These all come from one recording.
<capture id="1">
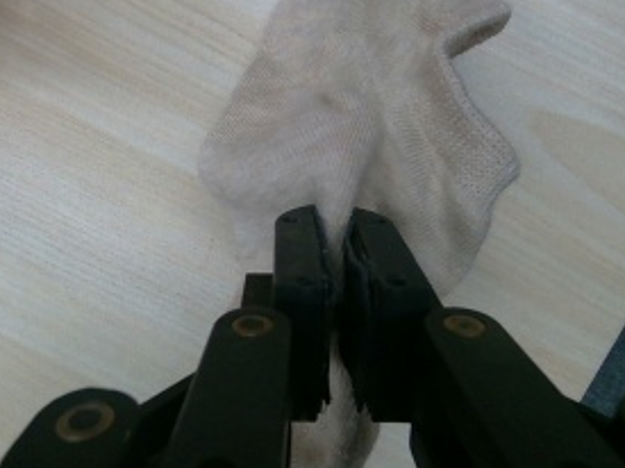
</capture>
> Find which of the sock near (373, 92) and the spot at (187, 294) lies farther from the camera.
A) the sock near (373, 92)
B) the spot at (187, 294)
B
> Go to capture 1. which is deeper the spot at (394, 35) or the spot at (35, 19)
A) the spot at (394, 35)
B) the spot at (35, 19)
B
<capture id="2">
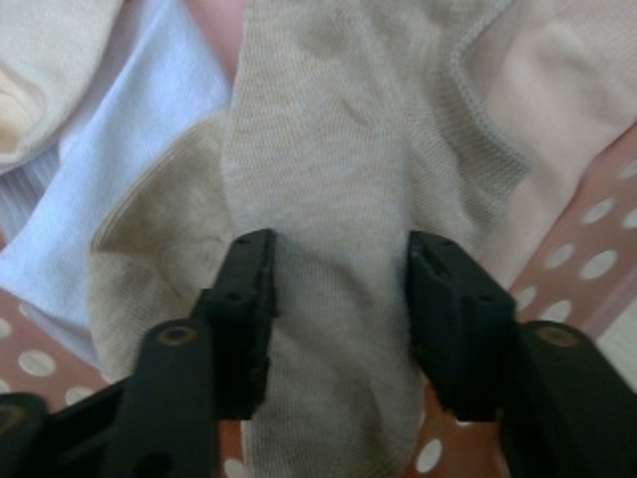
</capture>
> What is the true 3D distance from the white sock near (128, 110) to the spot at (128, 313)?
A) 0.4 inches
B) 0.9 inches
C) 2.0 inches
C
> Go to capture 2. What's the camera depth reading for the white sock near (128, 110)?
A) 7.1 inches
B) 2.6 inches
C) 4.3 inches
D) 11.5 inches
C
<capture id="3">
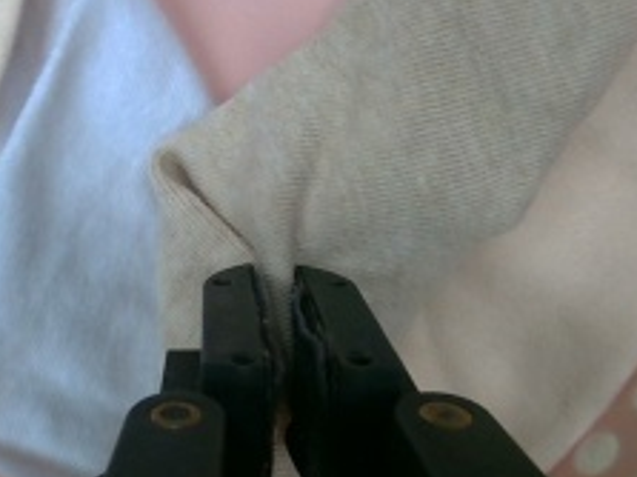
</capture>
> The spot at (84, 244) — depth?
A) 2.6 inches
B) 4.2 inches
B
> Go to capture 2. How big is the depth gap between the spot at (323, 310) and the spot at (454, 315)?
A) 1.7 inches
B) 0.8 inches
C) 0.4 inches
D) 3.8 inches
B
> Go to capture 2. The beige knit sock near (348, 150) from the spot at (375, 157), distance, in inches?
0.2 inches
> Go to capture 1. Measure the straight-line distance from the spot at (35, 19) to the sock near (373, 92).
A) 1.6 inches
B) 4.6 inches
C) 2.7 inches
B
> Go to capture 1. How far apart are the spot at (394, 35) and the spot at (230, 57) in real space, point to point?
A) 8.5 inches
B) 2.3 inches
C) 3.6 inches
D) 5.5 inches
B
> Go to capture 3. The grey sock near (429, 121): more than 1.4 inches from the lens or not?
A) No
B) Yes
B
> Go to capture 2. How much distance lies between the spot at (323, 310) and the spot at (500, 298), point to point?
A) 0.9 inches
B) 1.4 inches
B
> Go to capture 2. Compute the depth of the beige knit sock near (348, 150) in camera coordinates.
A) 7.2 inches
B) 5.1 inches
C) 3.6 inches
C
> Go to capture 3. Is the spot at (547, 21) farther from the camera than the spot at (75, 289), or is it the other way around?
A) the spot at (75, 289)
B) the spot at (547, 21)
A
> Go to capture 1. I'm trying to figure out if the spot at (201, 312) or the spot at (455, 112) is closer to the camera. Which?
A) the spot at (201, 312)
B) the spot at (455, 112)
B
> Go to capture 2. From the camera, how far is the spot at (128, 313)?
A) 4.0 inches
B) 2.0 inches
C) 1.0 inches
A
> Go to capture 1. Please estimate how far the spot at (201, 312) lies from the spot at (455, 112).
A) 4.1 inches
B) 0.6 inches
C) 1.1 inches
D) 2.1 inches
A
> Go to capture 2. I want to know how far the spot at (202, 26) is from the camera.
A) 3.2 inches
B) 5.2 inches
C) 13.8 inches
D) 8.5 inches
B
